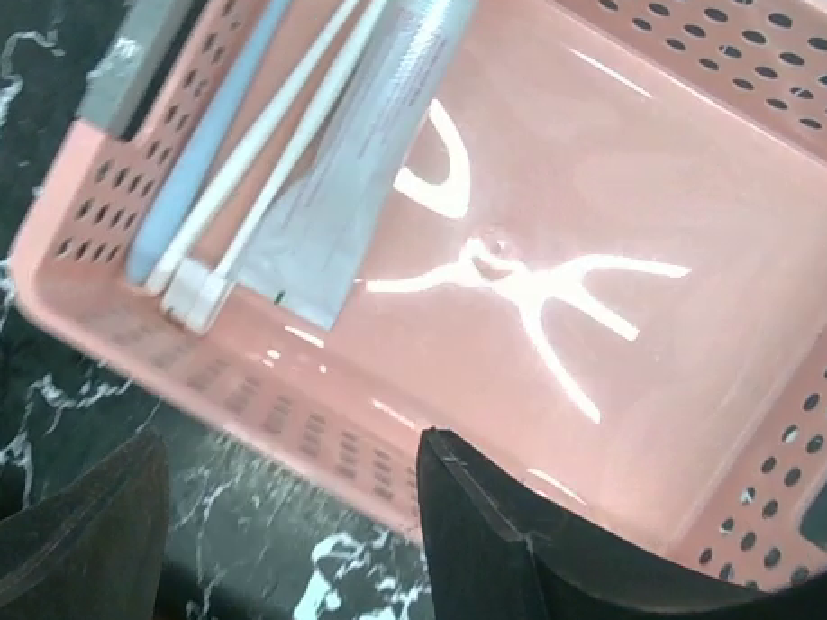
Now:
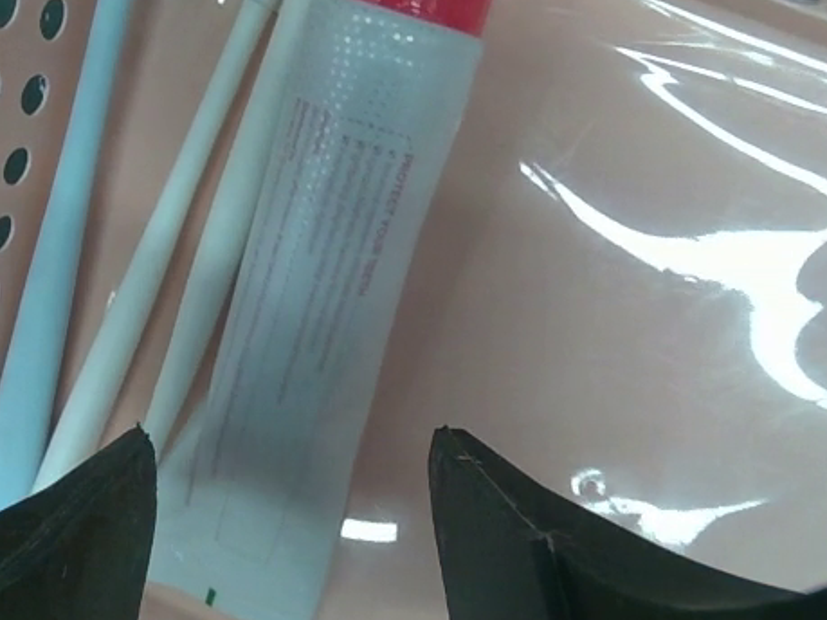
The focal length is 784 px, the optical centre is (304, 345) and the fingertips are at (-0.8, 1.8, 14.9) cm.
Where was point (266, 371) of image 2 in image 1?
[355, 142]
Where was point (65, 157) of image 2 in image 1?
[260, 24]
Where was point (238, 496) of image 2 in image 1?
[315, 224]
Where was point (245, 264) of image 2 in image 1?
[353, 83]
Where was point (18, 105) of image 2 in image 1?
out of view
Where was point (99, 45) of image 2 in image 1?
out of view
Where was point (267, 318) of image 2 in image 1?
[362, 110]
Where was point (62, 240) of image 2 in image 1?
[244, 70]
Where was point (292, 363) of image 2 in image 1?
[370, 136]
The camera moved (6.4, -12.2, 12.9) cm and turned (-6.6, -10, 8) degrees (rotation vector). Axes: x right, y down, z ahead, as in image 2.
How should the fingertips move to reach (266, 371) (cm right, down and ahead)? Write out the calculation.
Same point in image 1: (355, 142)
Lens distortion: small
Without the rotation = (355, 142) rotated by (6.6, 10, -8) degrees = (462, 20)
Disparity in y = 20 - 371 = -351 px
Pixels from centre = 20 - 345 = -325 px
Depth = (focal length * move down - pixels from centre * move ahead) / disparity = (784 * (-12.2) - (-325) * 12.9) / (-351) = (-9564.8 - (-4192.5)) / (-351) = -5372.3 / (-351) = 15.3 cm
Right of the camera = (x - centre x) * depth / focal length = (266 - 304) * 15.3 / 784 = -0.7 cm
Down from the camera = (y - centre y) * depth / focal length = (371 - 345) * 15.3 / 784 = 0.5 cm
From the fingertips = (right, down, depth) - fingertips = (-0.7, 0.5, 15.3) - (-0.8, 1.8, 14.9) = (0.1, -1.3, 0.4) cm
Between the fingers? maybe
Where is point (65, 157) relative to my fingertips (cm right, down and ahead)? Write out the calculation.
Same point in image 1: (260, 24)
Lens distortion: small
Without the rotation = (260, 24) rotated by (6.6, 10, -8) degrees = (345, -87)
Disparity in x = 345 - 65 = 280 px
Pixels from centre = 345 - 304 = 41 px
Depth = (focal length * move right - pixels from centre * move ahead) / disparity = (784 * 6.4 - 41 * 12.9) / 280 = (5017.6 - 528.9) / 280 = 4488.7 / 280 = 16.0 cm
Right of the camera = (x - centre x) * depth / focal length = (65 - 304) * 16.0 / 784 = -4.9 cm
Down from the camera = (y - centre y) * depth / focal length = (157 - 345) * 16.0 / 784 = -3.8 cm
From the fingertips = (right, down, depth) - fingertips = (-4.9, -3.8, 16.0) - (-0.8, 1.8, 14.9) = (-4.1, -5.6, 1.1) cm
Between the fingers? no
